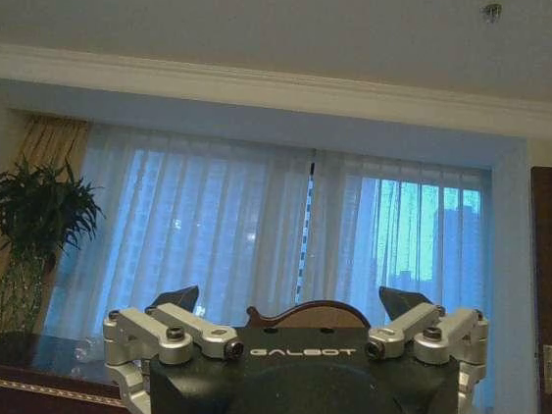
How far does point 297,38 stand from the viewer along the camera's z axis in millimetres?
2170

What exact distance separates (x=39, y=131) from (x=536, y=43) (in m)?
3.66

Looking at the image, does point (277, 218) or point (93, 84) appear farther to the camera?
point (277, 218)

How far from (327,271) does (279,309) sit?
50.2 cm

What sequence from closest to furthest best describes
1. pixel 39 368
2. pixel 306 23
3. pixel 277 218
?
1. pixel 39 368
2. pixel 306 23
3. pixel 277 218

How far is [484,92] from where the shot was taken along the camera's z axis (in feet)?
7.91

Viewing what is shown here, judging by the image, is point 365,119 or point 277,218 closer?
point 365,119

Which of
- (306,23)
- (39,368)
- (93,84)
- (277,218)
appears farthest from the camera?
(277,218)

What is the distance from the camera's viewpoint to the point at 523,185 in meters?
2.39

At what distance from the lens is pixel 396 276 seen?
3.14 metres

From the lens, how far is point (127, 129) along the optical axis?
3.47m

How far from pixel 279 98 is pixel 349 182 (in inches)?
44.34

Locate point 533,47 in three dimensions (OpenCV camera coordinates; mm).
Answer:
(1320, -817, 1960)

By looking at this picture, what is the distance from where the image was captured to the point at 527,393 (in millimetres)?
2112

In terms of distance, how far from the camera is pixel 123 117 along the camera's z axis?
304.7 cm

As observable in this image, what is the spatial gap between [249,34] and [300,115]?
0.62 meters

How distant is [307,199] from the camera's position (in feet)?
10.80

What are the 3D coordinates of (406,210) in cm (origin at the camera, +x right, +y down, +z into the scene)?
(110.6, 3.0, 326.4)

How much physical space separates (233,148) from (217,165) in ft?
0.69

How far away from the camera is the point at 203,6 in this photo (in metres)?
2.01

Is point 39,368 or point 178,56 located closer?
point 39,368

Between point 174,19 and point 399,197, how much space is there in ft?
7.30

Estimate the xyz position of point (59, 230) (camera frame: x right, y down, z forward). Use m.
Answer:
(-1.379, 0.147, 2.407)
